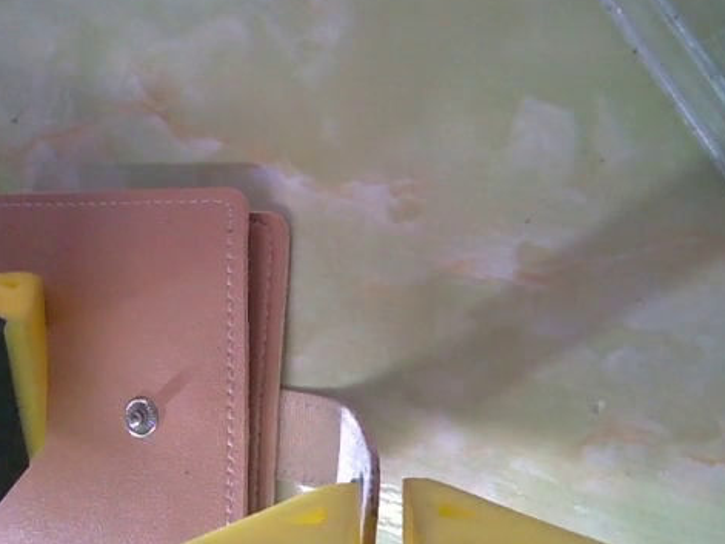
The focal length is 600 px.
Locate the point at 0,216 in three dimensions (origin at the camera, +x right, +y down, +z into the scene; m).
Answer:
(-0.088, -0.014, 0.146)

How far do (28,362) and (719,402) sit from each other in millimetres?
136

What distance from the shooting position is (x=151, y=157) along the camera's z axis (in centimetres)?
14.7

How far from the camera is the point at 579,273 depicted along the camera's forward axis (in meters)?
0.121

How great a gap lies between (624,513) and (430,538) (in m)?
0.070

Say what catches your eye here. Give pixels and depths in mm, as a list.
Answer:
- table (488, 134): 124 mm

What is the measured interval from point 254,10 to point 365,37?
0.091ft

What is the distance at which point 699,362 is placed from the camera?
4.54 inches

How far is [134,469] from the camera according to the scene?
0.142m

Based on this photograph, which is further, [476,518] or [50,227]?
[50,227]

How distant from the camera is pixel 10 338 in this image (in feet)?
0.364

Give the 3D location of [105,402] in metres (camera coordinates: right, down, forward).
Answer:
(-0.061, 0.031, 0.142)

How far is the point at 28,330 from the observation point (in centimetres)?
11.9

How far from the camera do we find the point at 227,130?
141mm

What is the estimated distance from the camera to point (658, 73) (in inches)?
4.47

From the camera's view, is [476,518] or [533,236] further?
[533,236]

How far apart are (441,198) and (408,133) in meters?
0.016

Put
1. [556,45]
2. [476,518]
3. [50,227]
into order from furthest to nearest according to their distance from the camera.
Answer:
[50,227] → [556,45] → [476,518]
